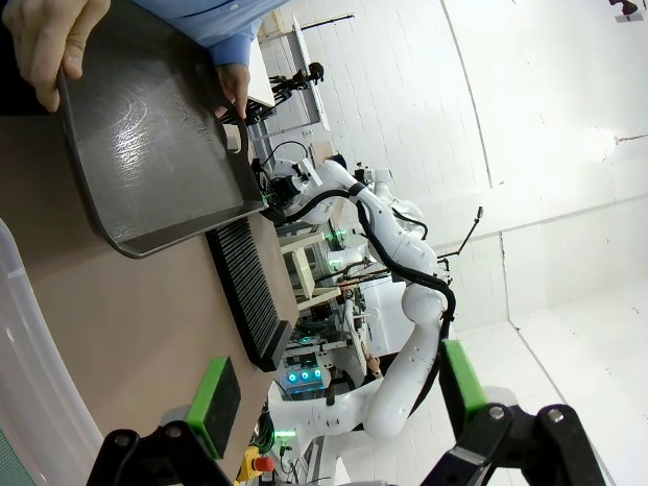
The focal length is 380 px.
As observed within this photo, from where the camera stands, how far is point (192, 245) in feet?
2.03

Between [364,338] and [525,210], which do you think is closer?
[364,338]

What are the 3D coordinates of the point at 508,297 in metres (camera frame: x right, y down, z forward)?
(2.432, 0.712, 4.545)

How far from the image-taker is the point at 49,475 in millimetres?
222

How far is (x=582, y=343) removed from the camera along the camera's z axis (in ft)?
11.96

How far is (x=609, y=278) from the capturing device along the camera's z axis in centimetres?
427.3

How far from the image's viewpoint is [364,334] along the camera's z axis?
2943mm

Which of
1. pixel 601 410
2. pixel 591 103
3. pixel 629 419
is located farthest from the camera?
pixel 591 103

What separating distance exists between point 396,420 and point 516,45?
14.599 feet

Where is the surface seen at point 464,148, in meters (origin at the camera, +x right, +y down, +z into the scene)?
(1.635, -1.103, 4.106)

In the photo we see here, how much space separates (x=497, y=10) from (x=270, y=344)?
4608 millimetres

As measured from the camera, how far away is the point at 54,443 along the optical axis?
0.21 m

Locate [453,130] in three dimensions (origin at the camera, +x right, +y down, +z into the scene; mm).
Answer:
(1490, -1299, 4070)

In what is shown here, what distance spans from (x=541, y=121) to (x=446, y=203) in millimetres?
1592

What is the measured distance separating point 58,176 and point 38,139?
49mm

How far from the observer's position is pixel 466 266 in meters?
4.50

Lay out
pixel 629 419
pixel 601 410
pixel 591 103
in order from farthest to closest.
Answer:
pixel 591 103 → pixel 601 410 → pixel 629 419

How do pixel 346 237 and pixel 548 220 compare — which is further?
pixel 548 220

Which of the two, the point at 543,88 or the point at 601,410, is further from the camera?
the point at 543,88

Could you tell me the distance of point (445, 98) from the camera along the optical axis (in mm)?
3980

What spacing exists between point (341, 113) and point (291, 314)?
3.58 m

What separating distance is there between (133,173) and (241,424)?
0.48 meters

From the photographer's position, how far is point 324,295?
2.30m
